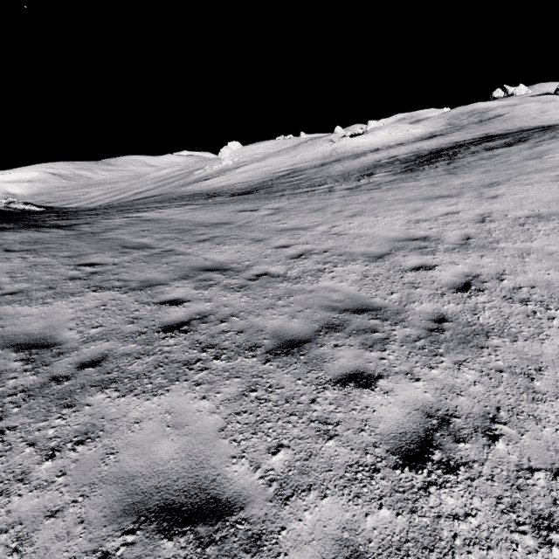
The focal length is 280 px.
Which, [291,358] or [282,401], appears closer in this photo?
[282,401]

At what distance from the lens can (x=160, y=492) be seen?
263 centimetres

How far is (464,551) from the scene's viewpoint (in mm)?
2207

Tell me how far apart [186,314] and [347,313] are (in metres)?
3.15

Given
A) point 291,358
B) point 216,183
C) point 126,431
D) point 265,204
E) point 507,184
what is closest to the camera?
point 126,431

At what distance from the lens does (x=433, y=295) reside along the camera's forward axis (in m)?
5.72

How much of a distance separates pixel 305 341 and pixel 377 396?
4.61 ft

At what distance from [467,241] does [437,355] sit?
5015 millimetres

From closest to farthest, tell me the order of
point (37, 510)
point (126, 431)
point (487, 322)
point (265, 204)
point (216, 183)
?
point (37, 510) → point (126, 431) → point (487, 322) → point (265, 204) → point (216, 183)

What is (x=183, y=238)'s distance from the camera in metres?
11.0

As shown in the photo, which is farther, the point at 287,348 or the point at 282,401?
the point at 287,348

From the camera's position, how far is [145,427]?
3.23 meters

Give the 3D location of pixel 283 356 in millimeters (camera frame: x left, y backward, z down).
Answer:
(-60, -4262, 1179)

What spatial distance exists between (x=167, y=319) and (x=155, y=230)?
8.53 m

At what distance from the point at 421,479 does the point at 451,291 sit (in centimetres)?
414

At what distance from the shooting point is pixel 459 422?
10.5ft

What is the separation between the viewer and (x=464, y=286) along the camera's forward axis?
5.86 metres

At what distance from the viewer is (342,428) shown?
3160 mm

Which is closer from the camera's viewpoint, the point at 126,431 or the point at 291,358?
the point at 126,431

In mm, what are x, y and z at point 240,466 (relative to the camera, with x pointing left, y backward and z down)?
(392, -2818, 1889)

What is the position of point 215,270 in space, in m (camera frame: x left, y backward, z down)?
(1.76, -7.68, -0.25)

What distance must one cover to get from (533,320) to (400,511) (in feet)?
14.0

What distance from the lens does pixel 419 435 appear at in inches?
121
